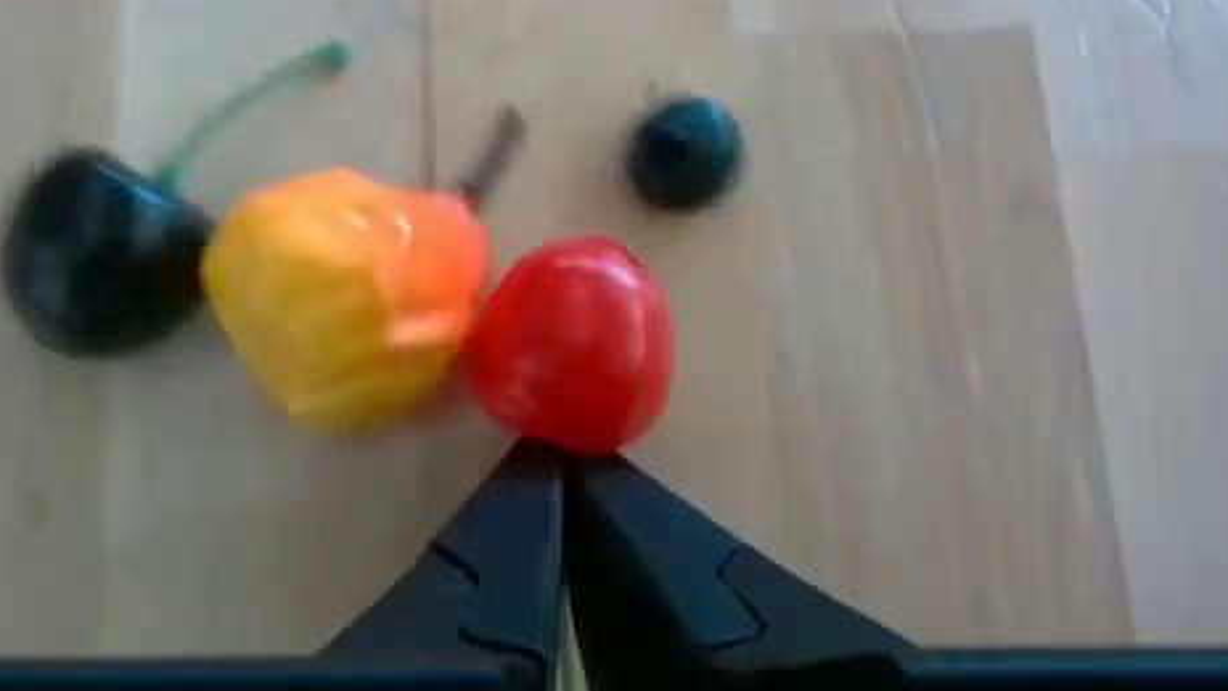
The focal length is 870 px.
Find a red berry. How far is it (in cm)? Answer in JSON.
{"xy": [570, 342], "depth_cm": 9.9}
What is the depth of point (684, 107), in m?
0.117
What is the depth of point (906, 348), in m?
0.115
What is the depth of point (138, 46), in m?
0.125
